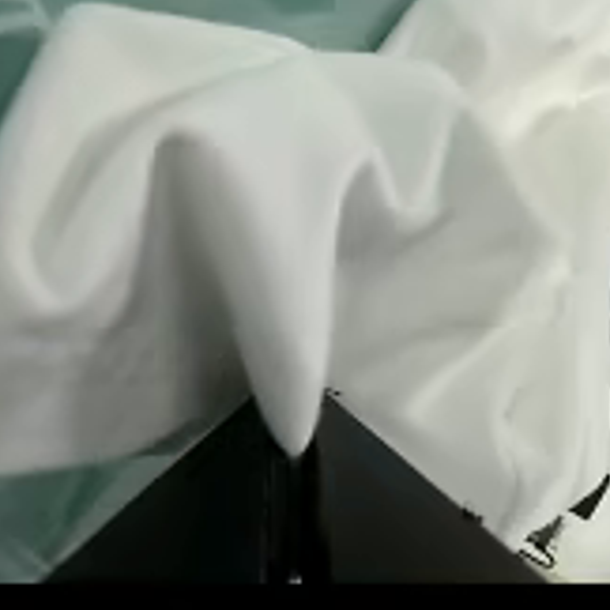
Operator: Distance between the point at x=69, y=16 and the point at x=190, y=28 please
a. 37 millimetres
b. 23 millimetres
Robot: b
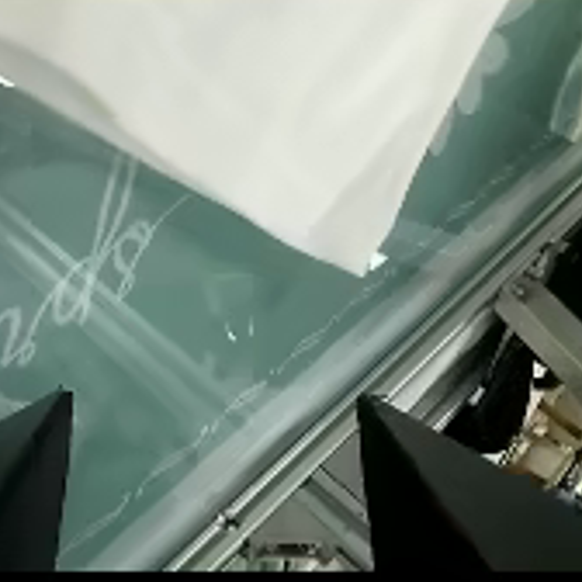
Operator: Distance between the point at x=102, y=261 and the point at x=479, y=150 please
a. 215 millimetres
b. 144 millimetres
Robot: a
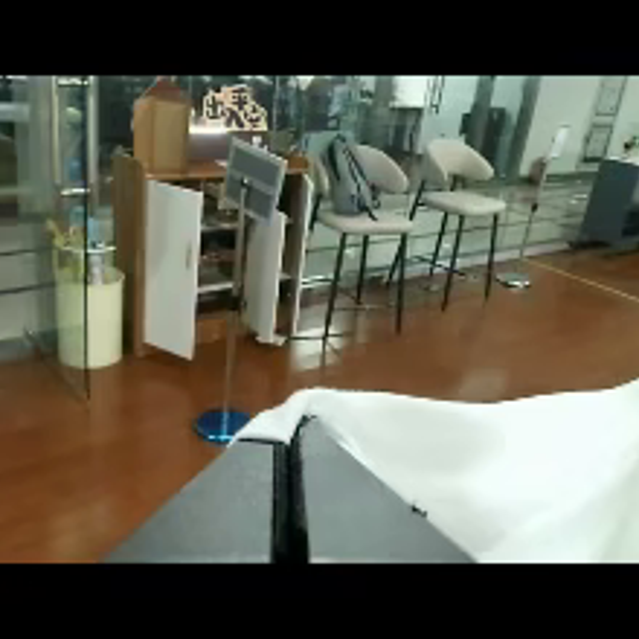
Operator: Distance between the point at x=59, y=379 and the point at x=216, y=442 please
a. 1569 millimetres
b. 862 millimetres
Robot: b
